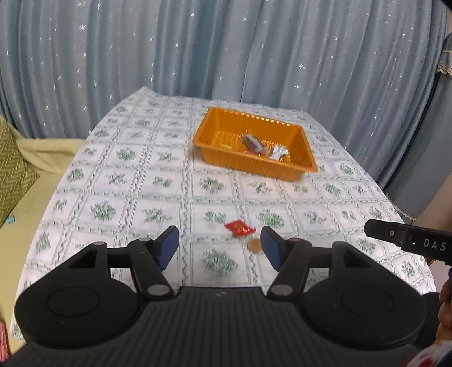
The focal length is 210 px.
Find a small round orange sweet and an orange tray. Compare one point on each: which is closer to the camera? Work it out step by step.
Small round orange sweet: pixel (255, 244), depth ≈ 32.8 cm
Orange tray: pixel (226, 161), depth ≈ 45.7 cm
Compare the depths: 32.8 < 45.7
Closer: small round orange sweet
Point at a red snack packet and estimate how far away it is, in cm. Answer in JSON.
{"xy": [239, 228], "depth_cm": 34.4}
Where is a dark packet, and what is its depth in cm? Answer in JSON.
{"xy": [252, 142], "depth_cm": 53.9}
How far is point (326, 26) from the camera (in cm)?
64.3
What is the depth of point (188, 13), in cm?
63.6
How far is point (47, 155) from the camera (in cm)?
78.6
